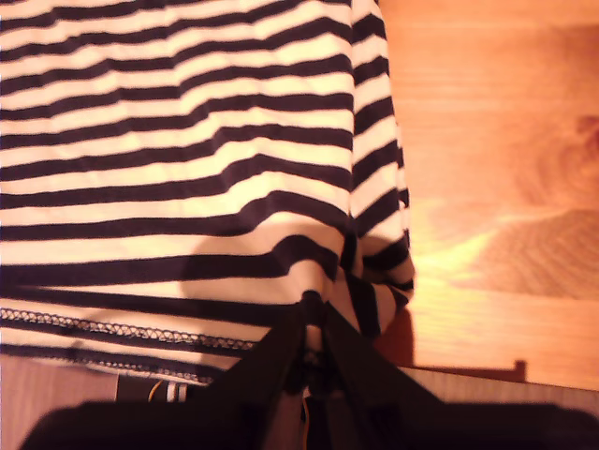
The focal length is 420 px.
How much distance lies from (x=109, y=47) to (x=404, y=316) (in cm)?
22.1

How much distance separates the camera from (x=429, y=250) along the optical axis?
0.21 m

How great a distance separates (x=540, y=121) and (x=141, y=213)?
21.0 centimetres

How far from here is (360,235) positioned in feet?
0.67

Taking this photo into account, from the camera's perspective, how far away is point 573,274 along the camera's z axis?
8.00 inches

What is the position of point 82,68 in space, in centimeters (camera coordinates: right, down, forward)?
(-12.9, -9.0, 24.8)

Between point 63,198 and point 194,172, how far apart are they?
79mm

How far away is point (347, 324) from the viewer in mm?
113

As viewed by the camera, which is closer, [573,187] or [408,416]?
[408,416]

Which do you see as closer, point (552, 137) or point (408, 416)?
point (408, 416)

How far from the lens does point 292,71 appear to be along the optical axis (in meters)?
0.22

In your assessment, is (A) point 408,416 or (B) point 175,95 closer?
(A) point 408,416

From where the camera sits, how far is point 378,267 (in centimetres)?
20.6

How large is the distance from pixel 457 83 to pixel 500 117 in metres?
0.03

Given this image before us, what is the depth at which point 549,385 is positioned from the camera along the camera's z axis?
201mm

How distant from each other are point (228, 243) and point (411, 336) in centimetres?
10.3

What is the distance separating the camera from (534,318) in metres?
0.20

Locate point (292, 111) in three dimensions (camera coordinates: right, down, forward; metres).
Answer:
(-0.007, -0.058, 0.218)

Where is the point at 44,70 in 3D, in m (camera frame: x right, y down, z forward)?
(-0.153, -0.091, 0.251)

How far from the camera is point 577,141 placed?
0.21 metres

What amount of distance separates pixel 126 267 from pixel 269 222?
0.08 meters
